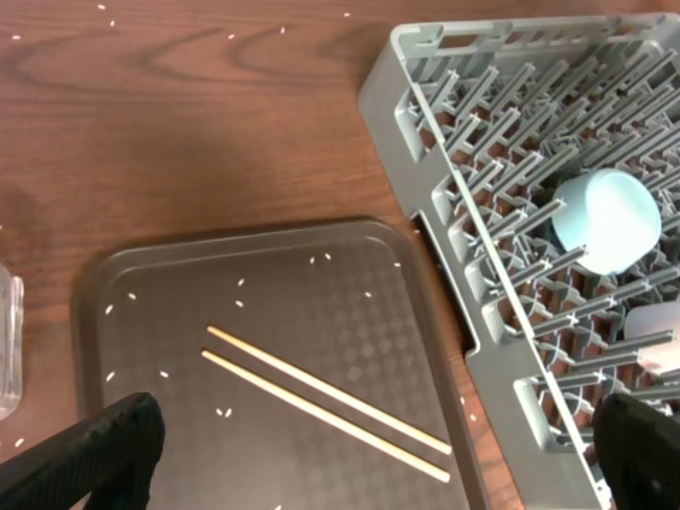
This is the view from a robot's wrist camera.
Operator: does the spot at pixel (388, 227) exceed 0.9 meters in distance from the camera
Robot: nope
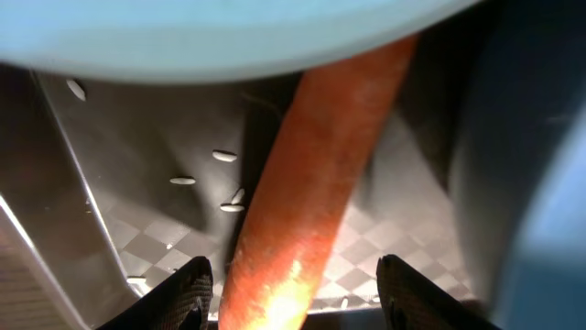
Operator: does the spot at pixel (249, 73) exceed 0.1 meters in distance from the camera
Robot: nope
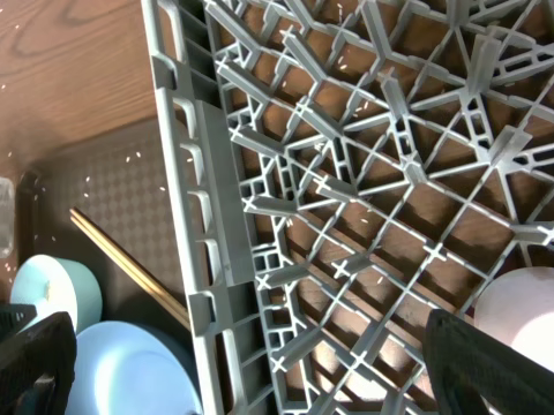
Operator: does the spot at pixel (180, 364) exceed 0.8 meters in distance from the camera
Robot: nope
